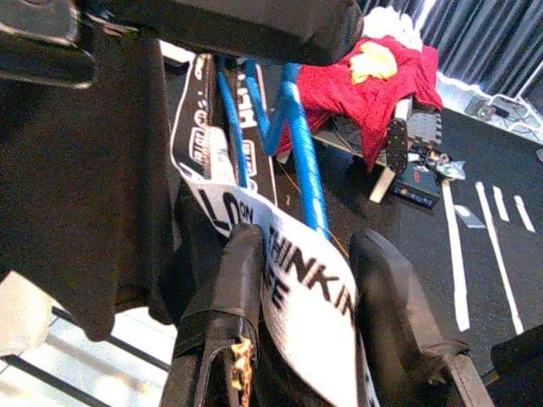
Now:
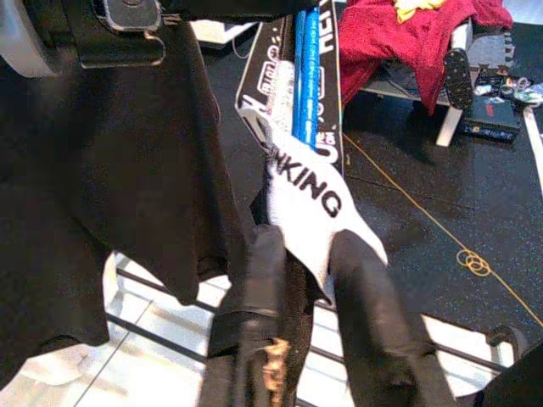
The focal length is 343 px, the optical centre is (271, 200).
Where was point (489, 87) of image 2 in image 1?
[417, 156]
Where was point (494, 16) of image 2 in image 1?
[429, 98]
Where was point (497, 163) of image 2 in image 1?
[418, 225]
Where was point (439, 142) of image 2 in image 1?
[372, 198]
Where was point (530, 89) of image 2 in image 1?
[449, 165]
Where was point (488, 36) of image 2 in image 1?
[423, 114]
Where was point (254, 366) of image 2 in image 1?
on the gripper
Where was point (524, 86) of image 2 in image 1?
[445, 161]
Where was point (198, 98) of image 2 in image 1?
[153, 118]
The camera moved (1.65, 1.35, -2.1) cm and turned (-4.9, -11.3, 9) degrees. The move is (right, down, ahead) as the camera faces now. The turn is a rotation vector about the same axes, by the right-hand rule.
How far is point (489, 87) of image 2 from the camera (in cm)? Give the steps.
In image 1: (417, 156)
Lens distortion: small
Corrected for the turn = (417, 156) rotated by (4.9, 11.3, -9) degrees = (496, 88)
Disparity in x = 496 − 489 = 7 px, too small to triangulate
Estimated depth ≈ 151.7 cm
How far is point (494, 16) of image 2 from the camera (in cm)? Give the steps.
In image 1: (429, 98)
Lens distortion: small
Corrected for the turn = (429, 98) rotated by (4.9, 11.3, -9) degrees = (504, 17)
Disparity in x = 504 − 494 = 10 px
Pixels from centre = 504 − 271 = 233 px
Depth = (focal length × move right − pixels from centre × move ahead) / disparity = (343 × 1.65 − 233 × (-2.1)) / 10 = (565.95 − (-489.3)) / 10 = 1055.25 / 10 = 105.5 cm
